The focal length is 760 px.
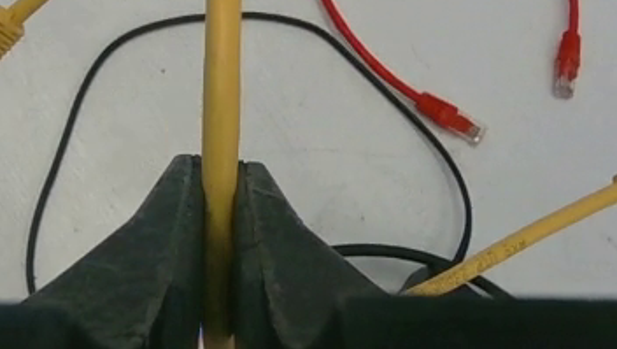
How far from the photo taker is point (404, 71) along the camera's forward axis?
45.3 centimetres

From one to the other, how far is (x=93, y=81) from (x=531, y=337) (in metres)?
0.384

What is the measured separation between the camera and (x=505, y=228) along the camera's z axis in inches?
17.37

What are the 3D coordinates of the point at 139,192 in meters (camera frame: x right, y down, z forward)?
(-0.086, 0.009, 0.384)

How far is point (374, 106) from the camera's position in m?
0.440

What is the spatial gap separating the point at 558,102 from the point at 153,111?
24.8 cm

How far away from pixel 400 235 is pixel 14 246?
19.9 centimetres

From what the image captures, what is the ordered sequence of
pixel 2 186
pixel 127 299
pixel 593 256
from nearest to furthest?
pixel 127 299 < pixel 2 186 < pixel 593 256

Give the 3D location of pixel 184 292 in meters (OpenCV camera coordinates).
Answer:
(-0.016, 0.015, 0.102)

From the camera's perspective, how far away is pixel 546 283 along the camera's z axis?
0.438 m

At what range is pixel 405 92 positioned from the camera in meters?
0.439

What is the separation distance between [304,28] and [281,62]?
2.7 cm

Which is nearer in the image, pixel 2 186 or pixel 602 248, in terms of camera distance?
pixel 2 186

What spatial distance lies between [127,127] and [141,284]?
1.043ft

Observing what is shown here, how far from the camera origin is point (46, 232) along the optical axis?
0.364 meters

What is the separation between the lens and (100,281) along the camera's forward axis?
86 millimetres

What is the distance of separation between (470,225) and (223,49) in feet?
1.051

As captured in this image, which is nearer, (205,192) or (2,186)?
(205,192)

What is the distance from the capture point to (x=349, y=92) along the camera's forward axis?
0.438 meters

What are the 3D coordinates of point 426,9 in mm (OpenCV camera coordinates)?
(72, -102, 471)

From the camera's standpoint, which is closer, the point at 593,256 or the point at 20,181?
the point at 20,181

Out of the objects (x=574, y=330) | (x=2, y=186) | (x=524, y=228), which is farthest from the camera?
(x=524, y=228)

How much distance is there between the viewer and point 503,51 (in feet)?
1.571
